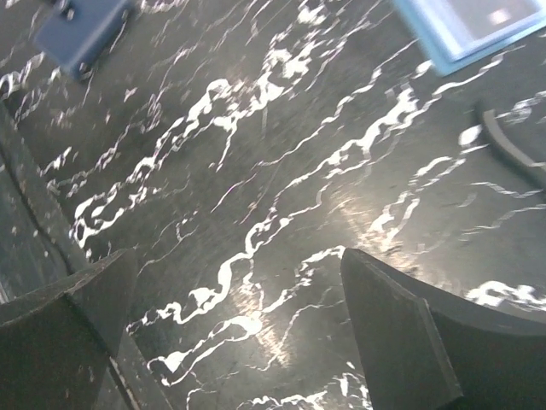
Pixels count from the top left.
Operator: Along the viewing direction, how far away is the spot at pixel 34,257?
Robot: Approx. 36.6 centimetres
Operator: Along the viewing direction, how far away is the spot at pixel 383,357?
Robot: Approx. 10.8 centimetres
Operator: Along the viewing direction, how far away is the spot at pixel 543,216?
Robot: Approx. 28.7 centimetres
Operator: Along the viewing direction, how far away is the spot at pixel 200,207?
Robot: Approx. 33.9 centimetres
Operator: Along the viewing direction, how far away is the spot at pixel 460,117?
Robot: Approx. 31.2 centimetres
Operator: Along the viewing direction, how far away is the spot at pixel 487,180?
Robot: Approx. 29.9 centimetres
Operator: At what distance from the camera does the spot at pixel 171,307 appear?
Robot: Approx. 32.6 centimetres
